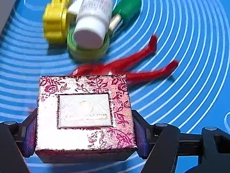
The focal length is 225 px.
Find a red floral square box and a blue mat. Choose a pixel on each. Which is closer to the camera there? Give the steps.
Red floral square box: at (84, 114), depth ~ 11.5 cm
Blue mat: at (193, 38), depth ~ 27.6 cm
Comparison: 11.5 < 27.6
Closer: red floral square box
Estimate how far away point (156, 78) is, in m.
0.24
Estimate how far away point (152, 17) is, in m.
0.30
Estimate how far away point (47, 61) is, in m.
0.27
